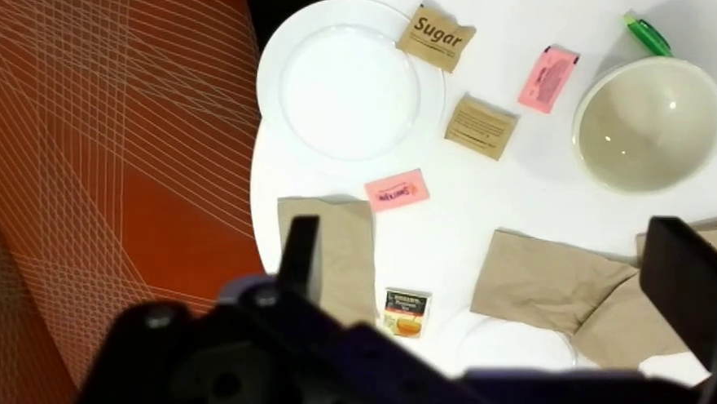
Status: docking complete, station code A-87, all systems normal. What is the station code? A-87
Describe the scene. A white table holds a white plate, a pale bowl, brown napkins, and several small packets, including brown and pink ones. A green object lies near the bowl, and a patterned orange-brown surface is on the left. Dark gripper parts fill the lower edge of the view.
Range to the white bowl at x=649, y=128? About 58.0 cm
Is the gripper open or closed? The gripper is open, with its fingers spread wide apart.
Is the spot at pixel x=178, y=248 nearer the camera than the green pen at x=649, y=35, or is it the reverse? The green pen at x=649, y=35
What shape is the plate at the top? The plate is round.
